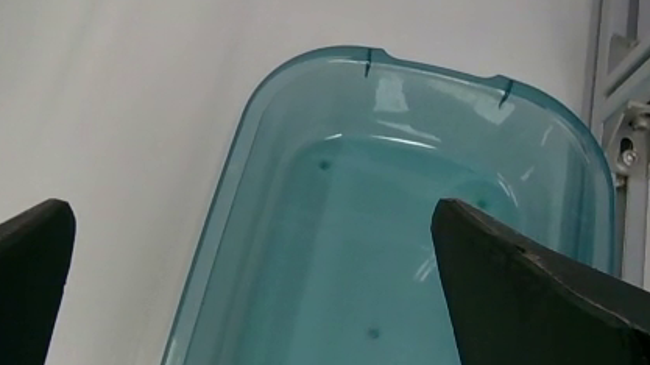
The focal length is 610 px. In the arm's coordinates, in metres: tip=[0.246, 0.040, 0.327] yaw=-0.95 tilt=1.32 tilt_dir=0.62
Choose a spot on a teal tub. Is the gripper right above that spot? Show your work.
Teal tub: pixel (392, 217)
Going straight down, the gripper lands at: (265, 350)
Offset right in the image ~ 0.098 m
Offset up in the image ~ 0.097 m
Image right, in the arm's axes = (cos(yaw), sin(yaw)) = (cos(-0.95), sin(-0.95)) = (0.582, -0.813)
Image up, in the arm's axes = (-sin(yaw), cos(yaw)) = (0.813, 0.582)
Move = offset right * image right + offset up * image up = 0.098 * (0.582, -0.813) + 0.097 * (0.813, 0.582) = (0.136, -0.023) m
New position = tip + move = (0.246, 0.040) + (0.136, -0.023) = (0.382, 0.017) m
Length of the move = sqrt(0.136**2 + (-0.023)**2) = 0.138 m
Lined up (within 0.02 m)? 0.138 >= 0.02, so no
